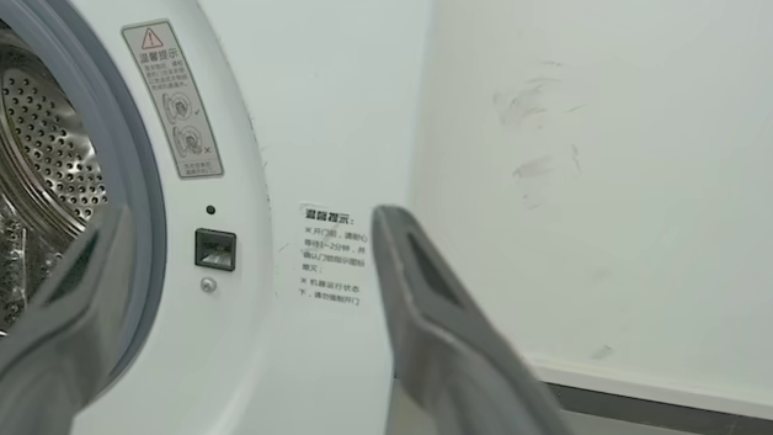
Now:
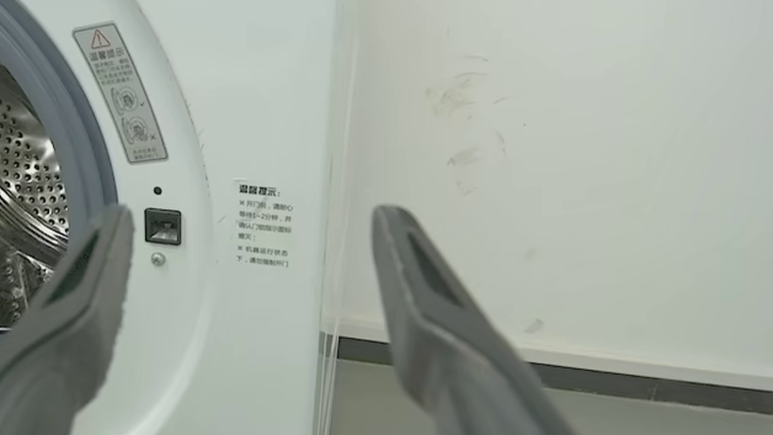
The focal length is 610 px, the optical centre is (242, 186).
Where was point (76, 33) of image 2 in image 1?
[126, 32]
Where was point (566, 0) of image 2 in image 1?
[653, 2]
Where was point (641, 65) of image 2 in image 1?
[734, 75]
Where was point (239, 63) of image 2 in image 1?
[312, 70]
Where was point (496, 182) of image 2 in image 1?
[565, 197]
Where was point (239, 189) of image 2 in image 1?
[305, 214]
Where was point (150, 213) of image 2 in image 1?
[201, 234]
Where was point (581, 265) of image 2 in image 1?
[656, 290]
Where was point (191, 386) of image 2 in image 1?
[240, 427]
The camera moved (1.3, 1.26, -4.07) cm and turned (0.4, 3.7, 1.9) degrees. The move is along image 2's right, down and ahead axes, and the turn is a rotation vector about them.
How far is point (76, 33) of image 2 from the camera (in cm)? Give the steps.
In image 1: (126, 32)
Lens distortion: small
Corrected for the turn = (126, 32) rotated by (-0.4, -3.7, -1.9) degrees = (80, 39)
Parallax in y = 39 - 33 = 6 px, too small to triangulate
Estimated depth ≈ 34.1 cm
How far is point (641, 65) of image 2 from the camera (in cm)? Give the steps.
In image 1: (734, 75)
Lens distortion: too large to triangulate
Estimated depth ≈ 80.7 cm
